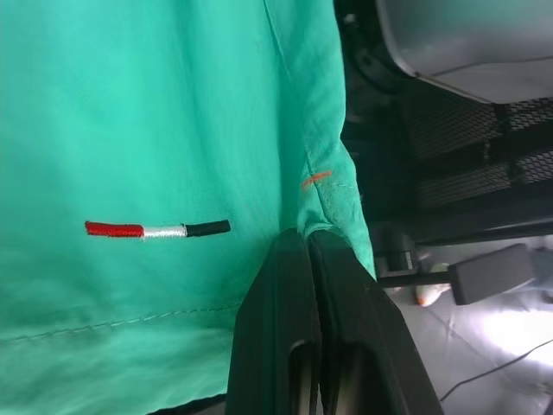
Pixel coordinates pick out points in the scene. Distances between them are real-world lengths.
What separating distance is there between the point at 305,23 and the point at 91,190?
8.1 centimetres

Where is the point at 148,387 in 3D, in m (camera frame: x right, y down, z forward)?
(-0.034, 0.048, 0.091)

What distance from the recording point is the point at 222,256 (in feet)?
0.320

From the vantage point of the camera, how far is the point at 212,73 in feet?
0.344

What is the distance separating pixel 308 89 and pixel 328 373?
76mm

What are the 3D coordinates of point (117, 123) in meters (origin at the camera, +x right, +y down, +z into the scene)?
(-0.044, -0.024, 0.093)

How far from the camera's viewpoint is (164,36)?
3.86 inches

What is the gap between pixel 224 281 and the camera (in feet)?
0.317

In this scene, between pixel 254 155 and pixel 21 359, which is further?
pixel 254 155

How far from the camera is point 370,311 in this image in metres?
0.065

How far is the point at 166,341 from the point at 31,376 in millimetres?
29

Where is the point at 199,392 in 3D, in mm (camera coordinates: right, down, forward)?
(-23, 54, 99)

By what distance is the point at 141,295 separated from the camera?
0.089 metres

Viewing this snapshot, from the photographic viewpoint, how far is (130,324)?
0.282 feet

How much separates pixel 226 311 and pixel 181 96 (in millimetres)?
65

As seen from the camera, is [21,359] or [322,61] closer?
[21,359]

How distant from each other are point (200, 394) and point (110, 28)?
0.340 feet

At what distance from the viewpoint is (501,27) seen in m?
0.164

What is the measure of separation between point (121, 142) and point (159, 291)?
0.042 metres

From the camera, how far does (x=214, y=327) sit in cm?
9.4
